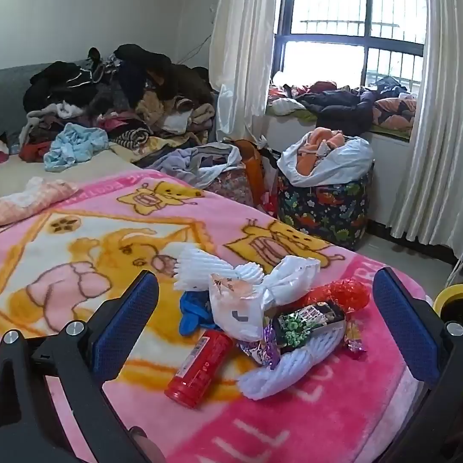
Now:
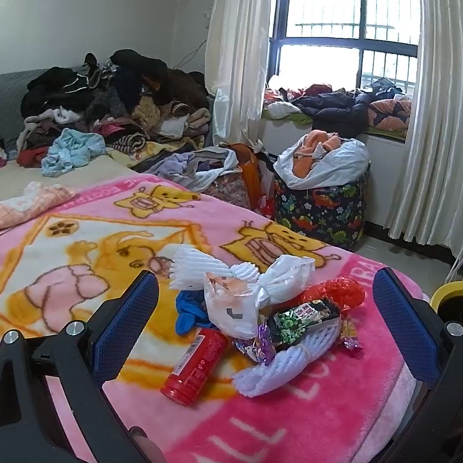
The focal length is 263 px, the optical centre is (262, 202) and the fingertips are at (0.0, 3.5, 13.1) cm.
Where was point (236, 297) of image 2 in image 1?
[242, 300]
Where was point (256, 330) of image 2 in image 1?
[261, 333]
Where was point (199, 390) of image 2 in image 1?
[203, 392]
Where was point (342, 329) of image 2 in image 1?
[346, 331]
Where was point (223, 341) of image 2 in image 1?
[227, 343]
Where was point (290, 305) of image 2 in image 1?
[294, 307]
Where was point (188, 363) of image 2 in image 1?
[192, 365]
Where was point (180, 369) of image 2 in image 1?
[185, 371]
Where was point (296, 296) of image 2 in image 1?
[301, 297]
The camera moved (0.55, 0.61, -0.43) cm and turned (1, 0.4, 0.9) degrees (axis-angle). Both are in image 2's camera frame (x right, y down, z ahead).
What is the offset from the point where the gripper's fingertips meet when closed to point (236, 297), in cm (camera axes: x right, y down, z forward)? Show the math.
Match in image 1: (242, 300)
Lens distortion: small
Corrected for the turn = (242, 300) rotated by (-1, -0.4, -0.9) degrees = (242, 306)
Disparity in y = 306 - 297 = 9 px, too small to triangulate
Estimated depth ~ 25.0 cm
Right of the camera ~ -2.6 cm
Down from the camera ~ 9.5 cm
From the fingertips = (right, down, depth) - fingertips = (-2.6, 9.5, 25.0) - (0.0, 3.5, 13.1) = (-2.6, 6.0, 11.9) cm
Between the fingers? no
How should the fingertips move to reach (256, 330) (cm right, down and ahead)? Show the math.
Match in image 1: (261, 333)
Lens distortion: too large to triangulate
Estimated depth ~ 23.4 cm
Right of the camera ~ -0.6 cm
Down from the camera ~ 12.4 cm
From the fingertips = (right, down, depth) - fingertips = (-0.6, 12.4, 23.4) - (0.0, 3.5, 13.1) = (-0.6, 8.9, 10.3) cm
Between the fingers? no
